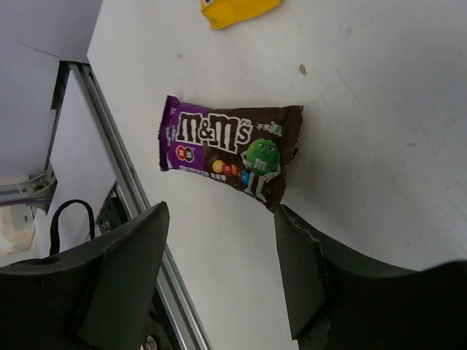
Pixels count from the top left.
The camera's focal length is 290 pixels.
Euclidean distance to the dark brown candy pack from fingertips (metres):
0.05
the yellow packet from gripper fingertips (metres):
0.13
